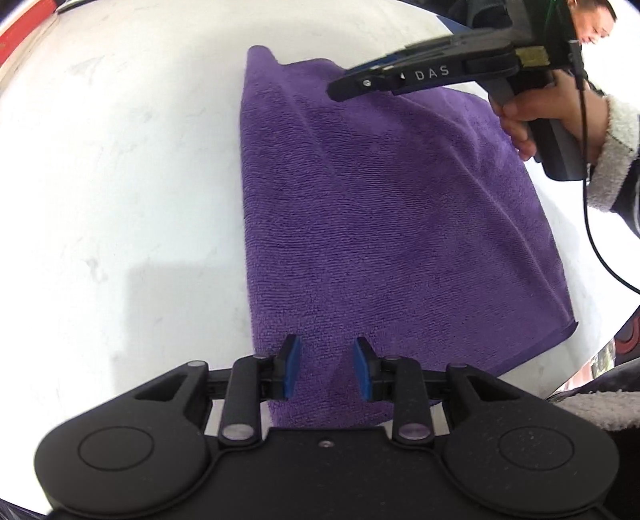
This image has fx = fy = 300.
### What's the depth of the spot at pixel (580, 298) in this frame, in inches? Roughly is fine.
Maybe 11 in.

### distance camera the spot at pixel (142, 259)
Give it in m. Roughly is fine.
Maybe 0.16 m.

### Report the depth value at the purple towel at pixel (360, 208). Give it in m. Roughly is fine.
Somewhere near 0.21 m.

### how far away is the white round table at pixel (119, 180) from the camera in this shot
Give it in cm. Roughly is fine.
It's 16 cm away.

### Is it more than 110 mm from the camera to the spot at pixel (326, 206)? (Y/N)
Y

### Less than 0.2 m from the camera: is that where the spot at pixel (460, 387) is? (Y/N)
Y

